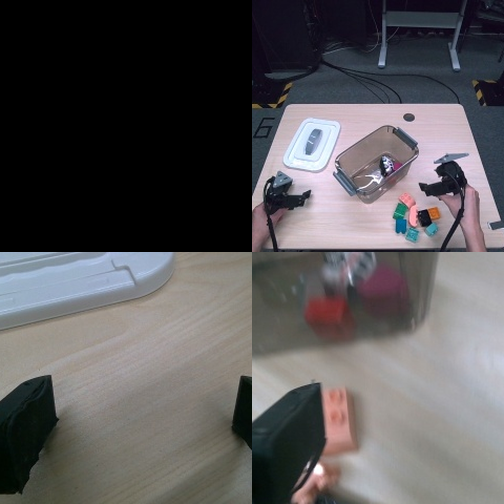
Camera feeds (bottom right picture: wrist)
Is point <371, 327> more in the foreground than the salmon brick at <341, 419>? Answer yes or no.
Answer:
no
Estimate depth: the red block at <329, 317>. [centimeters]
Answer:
19.3 cm
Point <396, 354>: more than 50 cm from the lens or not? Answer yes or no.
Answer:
no
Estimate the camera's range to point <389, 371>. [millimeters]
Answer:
209 mm
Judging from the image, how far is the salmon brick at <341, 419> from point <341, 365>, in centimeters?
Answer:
5.8 cm
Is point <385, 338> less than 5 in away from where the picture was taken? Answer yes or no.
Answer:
no
